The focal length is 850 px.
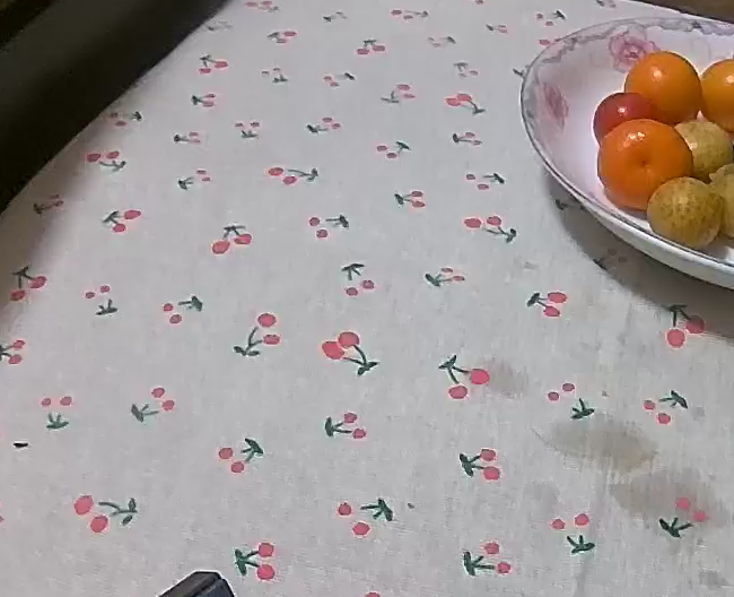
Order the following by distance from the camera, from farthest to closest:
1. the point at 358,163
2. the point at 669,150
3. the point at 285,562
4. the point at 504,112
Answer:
the point at 504,112 > the point at 358,163 > the point at 669,150 > the point at 285,562

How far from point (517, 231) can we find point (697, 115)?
0.100 metres

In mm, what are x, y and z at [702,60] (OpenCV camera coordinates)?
(151, -114, 359)

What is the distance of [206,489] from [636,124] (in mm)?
191

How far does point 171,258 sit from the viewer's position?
11.66 inches

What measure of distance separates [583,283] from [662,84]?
0.325 feet

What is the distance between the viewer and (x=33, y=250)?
302 mm

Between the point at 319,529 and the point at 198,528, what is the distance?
0.034 metres

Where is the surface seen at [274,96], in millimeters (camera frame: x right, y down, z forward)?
(-43, -90, 371)

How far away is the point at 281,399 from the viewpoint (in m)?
0.252

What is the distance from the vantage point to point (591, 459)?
23.3 centimetres

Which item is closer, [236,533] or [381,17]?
[236,533]

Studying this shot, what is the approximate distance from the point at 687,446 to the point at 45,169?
273mm

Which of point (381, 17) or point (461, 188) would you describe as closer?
point (461, 188)

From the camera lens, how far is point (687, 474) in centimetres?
22.7

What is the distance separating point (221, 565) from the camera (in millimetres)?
214

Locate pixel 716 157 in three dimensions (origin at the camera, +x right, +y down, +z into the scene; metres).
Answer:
(0.127, -0.055, 0.291)

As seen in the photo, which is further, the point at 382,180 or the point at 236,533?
the point at 382,180

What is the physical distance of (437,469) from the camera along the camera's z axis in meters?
0.233

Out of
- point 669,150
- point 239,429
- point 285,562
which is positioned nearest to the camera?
point 285,562

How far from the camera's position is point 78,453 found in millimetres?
239

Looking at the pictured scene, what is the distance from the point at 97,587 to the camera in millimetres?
209

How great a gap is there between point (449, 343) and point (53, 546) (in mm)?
136
